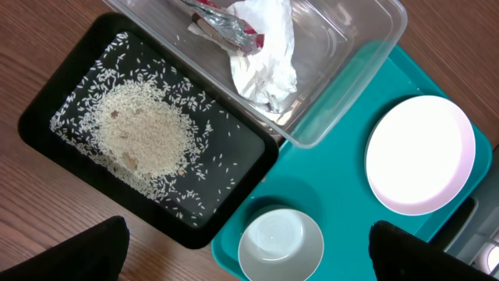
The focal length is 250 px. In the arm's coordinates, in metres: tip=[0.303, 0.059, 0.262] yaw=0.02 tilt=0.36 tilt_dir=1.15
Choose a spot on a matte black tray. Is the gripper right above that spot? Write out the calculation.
Matte black tray: at (235, 145)
Where the gripper would land: (219, 140)
Gap right in the image ≈ 0.022 m
Gap up in the image ≈ -0.007 m
Image right, in the arm's axes = (cos(yaw), sin(yaw)) = (cos(0.02), sin(0.02)) = (1.000, 0.020)
Image up, in the arm's axes = (-sin(yaw), cos(yaw)) = (-0.020, 1.000)
Move = gap right * image right + gap up * image up = 0.022 * (1.000, 0.020) + (-0.007) * (-0.020, 1.000) = (0.022, -0.007) m
Target = tip + move = (0.303, 0.059) + (0.022, -0.007) = (0.325, 0.052) m
Distance to move = sqrt(0.022^2 + (-0.007)^2) = 0.023 m
Lined up (within 0.02 m)? 0.023 >= 0.02, so no
